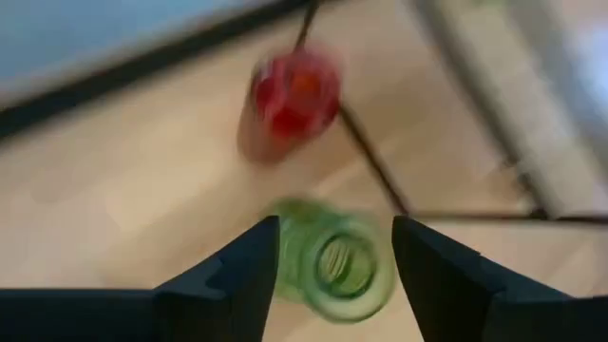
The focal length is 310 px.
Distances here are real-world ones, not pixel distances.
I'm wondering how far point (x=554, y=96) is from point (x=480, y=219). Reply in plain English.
Going straight from point (x=480, y=219) to point (x=554, y=96) covers 7.4 inches.
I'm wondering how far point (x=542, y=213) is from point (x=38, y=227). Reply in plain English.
Going straight from point (x=38, y=227) to point (x=542, y=213) covers 12.7 inches.
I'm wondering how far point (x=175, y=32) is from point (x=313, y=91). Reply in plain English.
Going straight from point (x=313, y=91) to point (x=175, y=32) covers 7.1 inches.
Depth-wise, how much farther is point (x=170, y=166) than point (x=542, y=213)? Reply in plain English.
Subtracting the depth of point (x=542, y=213) from that of point (x=170, y=166) gives 3.1 inches.
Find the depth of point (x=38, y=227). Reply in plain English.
The picture puts point (x=38, y=227) at a depth of 8.5 inches.
